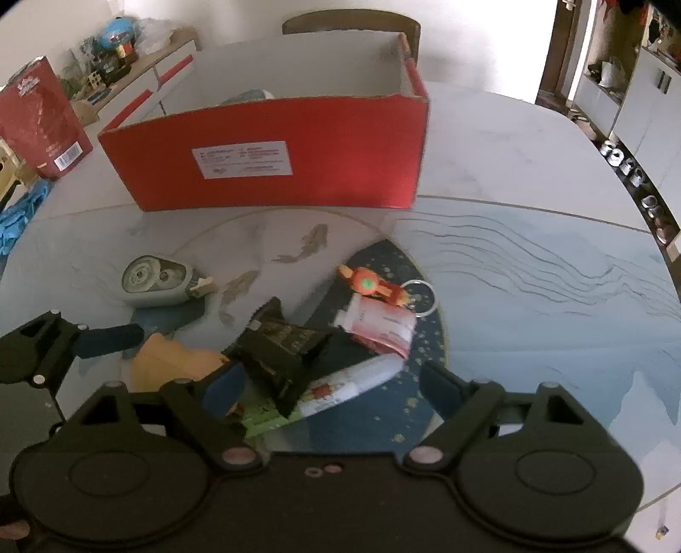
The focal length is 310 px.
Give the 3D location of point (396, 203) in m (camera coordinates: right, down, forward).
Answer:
(0.054, -0.075, 0.263)

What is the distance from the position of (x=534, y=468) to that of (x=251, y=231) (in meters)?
0.262

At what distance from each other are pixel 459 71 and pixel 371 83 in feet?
2.857

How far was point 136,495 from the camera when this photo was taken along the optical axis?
0.126 feet

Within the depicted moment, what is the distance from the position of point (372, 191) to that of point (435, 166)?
0.097 meters

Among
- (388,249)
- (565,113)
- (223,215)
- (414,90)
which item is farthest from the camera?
(565,113)

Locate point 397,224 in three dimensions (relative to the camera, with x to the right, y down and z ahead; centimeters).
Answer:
(5.4, -5.6, 25.9)

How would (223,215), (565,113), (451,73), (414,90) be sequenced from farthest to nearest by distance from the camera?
1. (565,113)
2. (451,73)
3. (223,215)
4. (414,90)

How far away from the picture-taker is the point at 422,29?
77.2 centimetres

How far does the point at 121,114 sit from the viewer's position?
22.5cm

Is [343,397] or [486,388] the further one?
[343,397]

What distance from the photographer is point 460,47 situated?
31.64 inches

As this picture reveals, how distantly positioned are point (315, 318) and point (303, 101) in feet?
0.487

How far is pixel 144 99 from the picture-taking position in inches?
9.80

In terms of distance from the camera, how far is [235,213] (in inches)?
11.05

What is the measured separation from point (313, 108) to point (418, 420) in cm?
21.1

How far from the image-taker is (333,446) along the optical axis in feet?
0.573

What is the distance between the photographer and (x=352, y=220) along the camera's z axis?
265 millimetres

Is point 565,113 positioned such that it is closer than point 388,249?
No

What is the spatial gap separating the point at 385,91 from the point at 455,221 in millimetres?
220

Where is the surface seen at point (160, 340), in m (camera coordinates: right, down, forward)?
(-0.107, 0.031, 0.174)

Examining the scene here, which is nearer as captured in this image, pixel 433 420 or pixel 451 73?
pixel 433 420

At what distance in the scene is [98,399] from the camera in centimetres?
6.7
